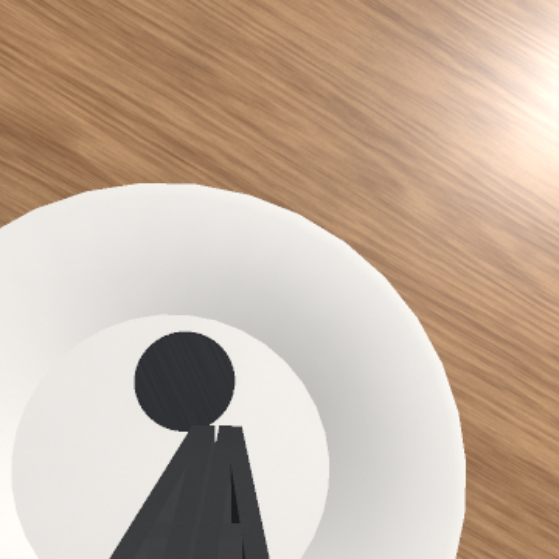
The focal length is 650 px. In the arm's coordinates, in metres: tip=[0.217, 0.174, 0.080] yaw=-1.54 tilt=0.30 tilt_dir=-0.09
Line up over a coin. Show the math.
Coin: pixel (184, 381)
Going straight down, the gripper lands at: (228, 395)
Gap right in the image ≈ -0.011 m
Gap up in the image ≈ 0.003 m
Image right, in the arm's axes = (cos(yaw), sin(yaw)) = (cos(-1.54), sin(-1.54)) = (0.031, -1.000)
Image up, in the arm's axes = (-sin(yaw), cos(yaw)) = (1.000, 0.031)
Move = gap right × image right + gap up × image up = -0.011 × (0.031, -1.000) + 0.003 × (1.000, 0.031) = (0.003, 0.011) m
New position = tip + move = (0.217, 0.174) + (0.003, 0.011) = (0.220, 0.185) m
Length of the move = √(0.003² + 0.011²) = 0.011 m
Lined up before moving (within 0.02 m)? 0.011 < 0.02, so yes
